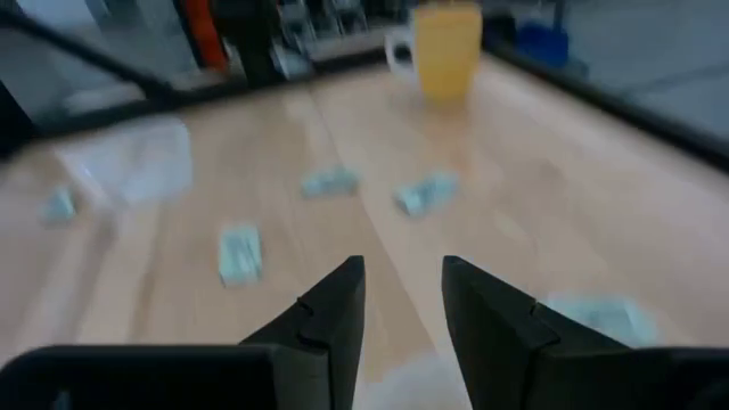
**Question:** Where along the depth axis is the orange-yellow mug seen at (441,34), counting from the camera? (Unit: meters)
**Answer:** 0.415m

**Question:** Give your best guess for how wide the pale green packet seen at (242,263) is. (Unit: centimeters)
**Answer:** 3.5cm

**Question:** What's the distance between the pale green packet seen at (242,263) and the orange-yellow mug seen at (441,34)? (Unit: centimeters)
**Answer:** 32.6cm

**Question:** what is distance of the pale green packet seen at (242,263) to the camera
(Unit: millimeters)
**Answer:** 294mm

